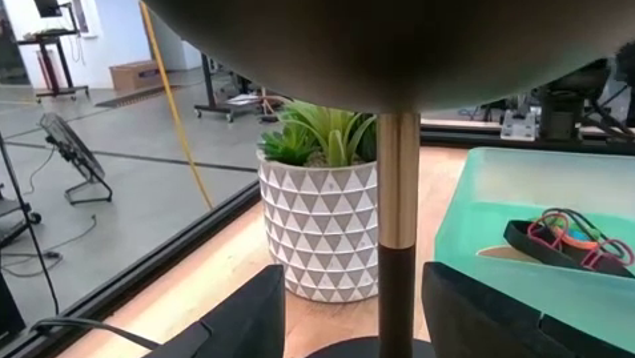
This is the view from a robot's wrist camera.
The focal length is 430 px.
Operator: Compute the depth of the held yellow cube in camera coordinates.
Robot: I can't answer that: there isn't a held yellow cube in the photo.
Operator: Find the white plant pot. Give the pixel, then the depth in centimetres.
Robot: (318,232), 35.6 cm
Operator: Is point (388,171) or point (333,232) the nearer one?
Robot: Point (388,171) is closer to the camera.
